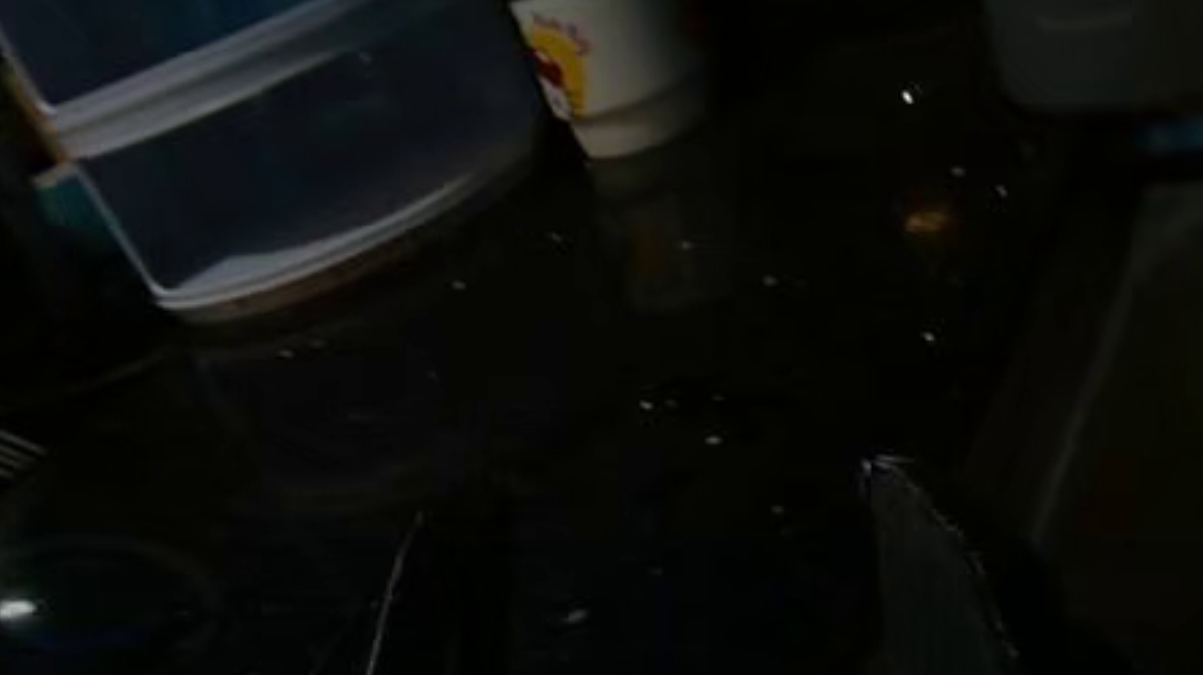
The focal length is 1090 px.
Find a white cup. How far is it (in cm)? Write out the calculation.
Position in the image: (605, 28)
Edges: (542, 81), (693, 25)
Span in the image = √((693 − 542)² + (81 − 25)²) = 161 px
Real span ≈ 7.6 cm
Distance from the camera = focal length × real span / span in the image = 1090 × 7.6 / 161 = 51.5 cm
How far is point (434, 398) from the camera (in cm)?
36.7
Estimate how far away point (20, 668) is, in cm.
30.6
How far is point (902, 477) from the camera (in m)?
0.10
